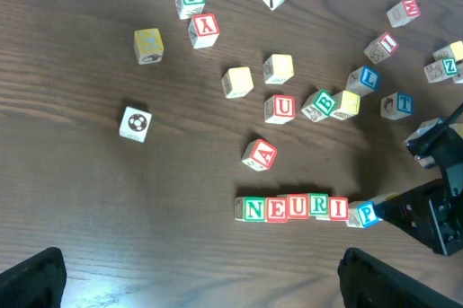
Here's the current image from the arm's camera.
Determine whether the lone cube is narrower than 0.6 in. Answer yes or no. No.
How far from the camera would you say the lone cube is? A rough figure will do. The lone cube sits about 13 in away.
